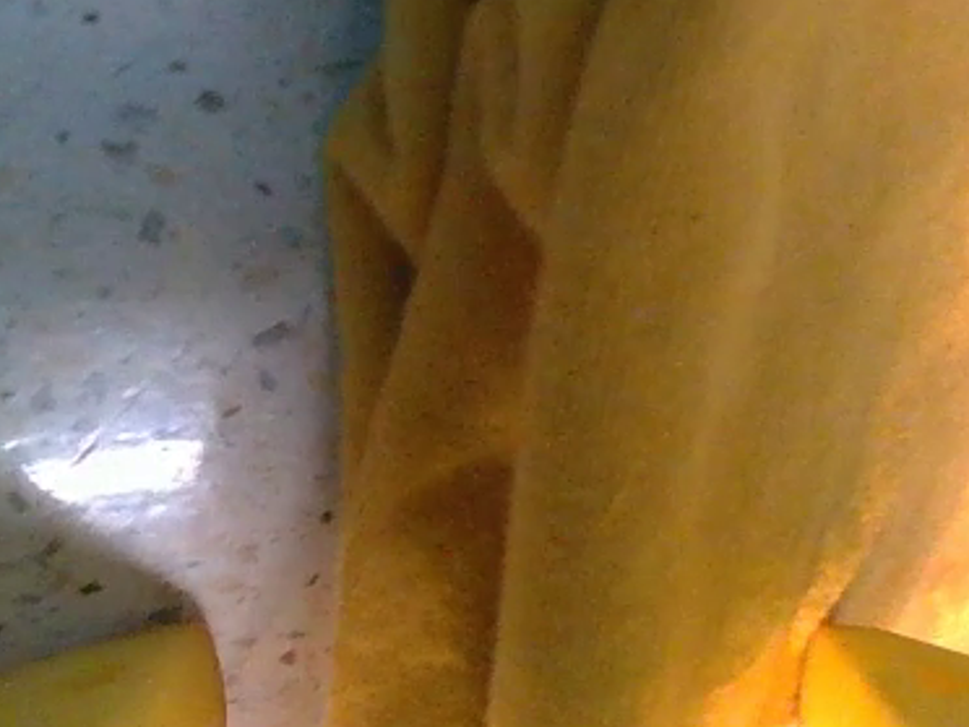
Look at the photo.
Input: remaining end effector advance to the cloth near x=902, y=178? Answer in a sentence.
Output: The fingertips would draw level with the cloth near x=902, y=178 after a forward move of 0.8 cm.
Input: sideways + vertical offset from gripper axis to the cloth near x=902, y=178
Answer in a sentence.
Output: To center the cloth near x=902, y=178 on the tool axis, the gripper moves 3.0 cm to the right and 4.6 cm up.
